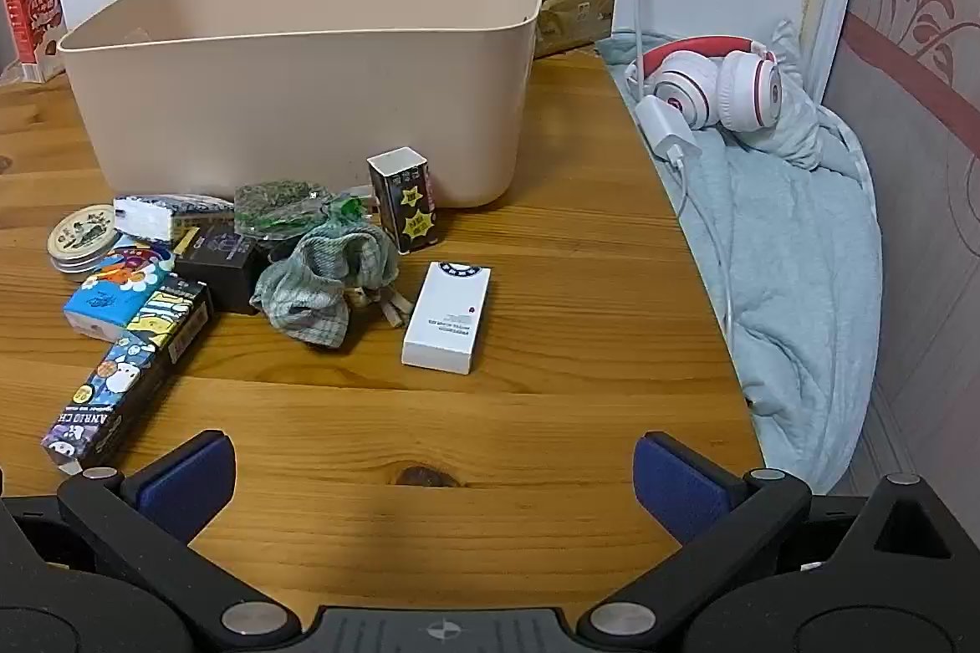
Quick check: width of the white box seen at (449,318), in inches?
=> 1.2 inches
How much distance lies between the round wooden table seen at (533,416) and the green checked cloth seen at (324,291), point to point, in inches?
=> 4.2 inches
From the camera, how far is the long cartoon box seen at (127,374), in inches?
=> 9.9 inches
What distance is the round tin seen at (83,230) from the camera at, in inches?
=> 13.2 inches
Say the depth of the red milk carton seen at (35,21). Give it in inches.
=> 21.5 inches
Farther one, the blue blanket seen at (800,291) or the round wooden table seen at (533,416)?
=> The blue blanket
